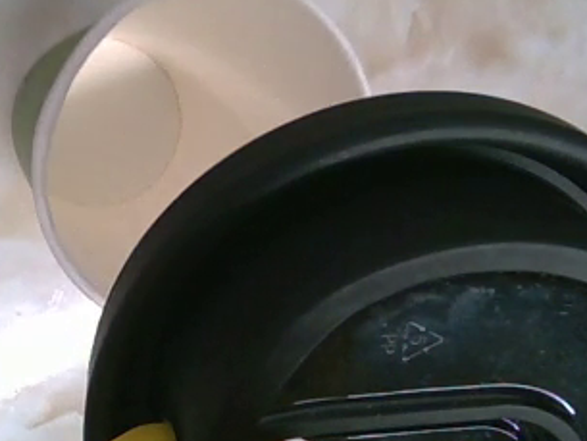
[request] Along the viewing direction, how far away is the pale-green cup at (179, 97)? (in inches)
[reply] 11.2in
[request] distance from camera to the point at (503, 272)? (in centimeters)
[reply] 8.4cm
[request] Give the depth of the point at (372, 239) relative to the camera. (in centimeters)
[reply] 8.2cm
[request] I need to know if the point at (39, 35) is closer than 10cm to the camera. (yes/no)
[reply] no
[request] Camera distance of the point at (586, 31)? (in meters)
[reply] 0.383m
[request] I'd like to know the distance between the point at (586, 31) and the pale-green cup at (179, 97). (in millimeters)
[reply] 214mm
